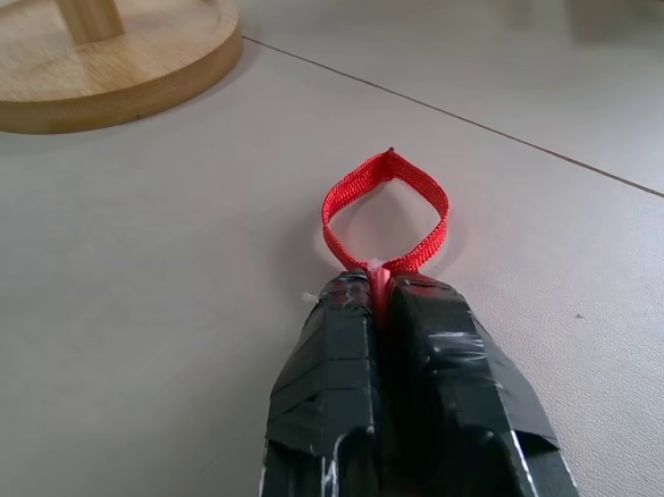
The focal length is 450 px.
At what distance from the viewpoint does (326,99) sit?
0.584 feet

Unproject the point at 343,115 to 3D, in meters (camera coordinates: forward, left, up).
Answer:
(0.170, -0.004, 0.051)

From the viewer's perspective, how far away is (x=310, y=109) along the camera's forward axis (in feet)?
0.568

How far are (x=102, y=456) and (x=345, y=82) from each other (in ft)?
0.517

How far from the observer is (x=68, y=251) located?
0.416ft

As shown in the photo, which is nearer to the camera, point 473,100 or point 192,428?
point 192,428

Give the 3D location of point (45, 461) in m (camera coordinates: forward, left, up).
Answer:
(0.088, 0.057, -0.042)

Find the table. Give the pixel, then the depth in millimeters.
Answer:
(145,271), 121 millimeters

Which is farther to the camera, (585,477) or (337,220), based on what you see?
(337,220)

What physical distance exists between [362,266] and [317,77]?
0.369 feet

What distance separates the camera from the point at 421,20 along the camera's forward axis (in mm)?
225

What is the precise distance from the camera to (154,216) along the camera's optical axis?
0.136m

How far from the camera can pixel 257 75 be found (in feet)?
0.630

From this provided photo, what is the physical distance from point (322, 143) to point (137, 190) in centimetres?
6.4

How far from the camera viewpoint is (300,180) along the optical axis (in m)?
0.144

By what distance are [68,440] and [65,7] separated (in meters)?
0.174

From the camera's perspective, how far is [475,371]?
63mm

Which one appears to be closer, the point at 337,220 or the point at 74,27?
the point at 337,220
